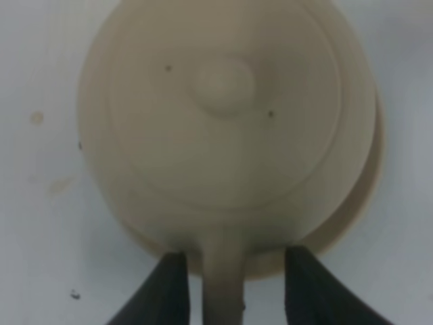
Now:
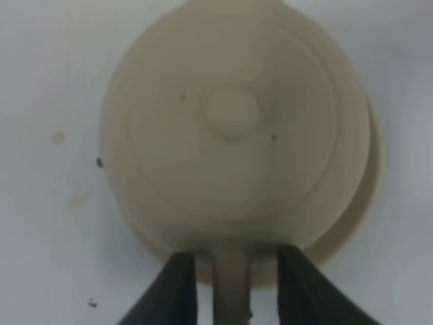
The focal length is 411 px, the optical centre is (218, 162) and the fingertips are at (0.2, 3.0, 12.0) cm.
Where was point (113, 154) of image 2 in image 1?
[92, 134]
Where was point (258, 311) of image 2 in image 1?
[251, 304]
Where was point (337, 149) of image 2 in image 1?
[340, 131]
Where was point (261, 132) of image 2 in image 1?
[257, 111]
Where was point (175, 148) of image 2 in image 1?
[162, 128]
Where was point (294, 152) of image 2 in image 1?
[293, 132]
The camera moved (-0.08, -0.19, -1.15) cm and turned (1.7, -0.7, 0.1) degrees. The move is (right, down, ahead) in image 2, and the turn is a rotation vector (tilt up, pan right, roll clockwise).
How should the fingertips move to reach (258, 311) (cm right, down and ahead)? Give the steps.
In image 1: (251, 304)
Lens distortion: small
With the camera's turn undone = (251, 304) rotated by (-1.7, 0.7, -0.1) degrees = (257, 318)
Parallax in y = 318 - 311 = 7 px, too small to triangulate
Estimated depth ≈ 16.4 cm
Right of the camera = (x - centre x) × depth / focal length = (258 - 218) × 16.4 / 411 = 1.6 cm
Down from the camera = (y - centre y) × depth / focal length = (311 - 162) × 16.4 / 411 = 5.9 cm
Offset = (right, down, depth) - fingertips = (1.6, 5.9, 16.4) - (0.2, 3.0, 12.0) = (1.4, 2.9, 4.4) cm
If I closed now, would that point be between the fingertips? no
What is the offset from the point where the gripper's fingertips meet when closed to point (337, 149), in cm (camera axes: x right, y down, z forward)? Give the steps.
In image 1: (340, 131)
Lens distortion: small
With the camera's turn undone = (340, 131) rotated by (-1.7, 0.7, -0.1) degrees = (345, 143)
Parallax in x = 345 - 337 = 8 px, too small to triangulate
Estimated depth ≈ 13.7 cm
Right of the camera = (x - centre x) × depth / focal length = (337 - 218) × 13.7 / 411 = 4.0 cm
Down from the camera = (y - centre y) × depth / focal length = (149 - 162) × 13.7 / 411 = -0.4 cm
Offset = (right, down, depth) - fingertips = (4.0, -0.4, 13.7) - (0.2, 3.0, 12.0) = (3.8, -3.4, 1.7) cm
If I closed now, would that point be between the fingertips? no
